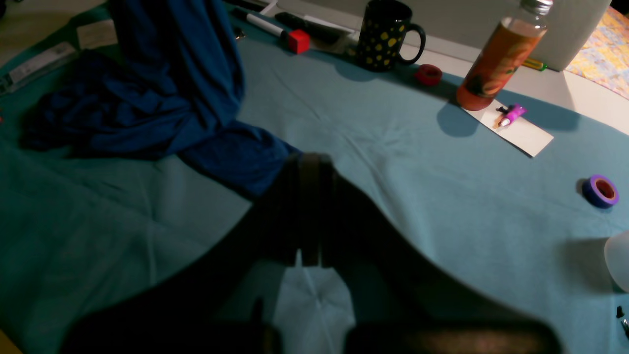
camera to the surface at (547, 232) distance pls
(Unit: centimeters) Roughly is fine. 36 centimeters
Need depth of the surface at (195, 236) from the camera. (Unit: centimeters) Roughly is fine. 32 centimeters
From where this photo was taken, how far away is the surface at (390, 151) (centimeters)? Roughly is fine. 42 centimeters
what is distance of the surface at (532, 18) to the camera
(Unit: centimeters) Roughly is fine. 37 centimeters
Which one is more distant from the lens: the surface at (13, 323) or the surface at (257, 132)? the surface at (257, 132)
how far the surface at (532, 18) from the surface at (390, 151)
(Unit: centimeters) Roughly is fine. 26 centimeters
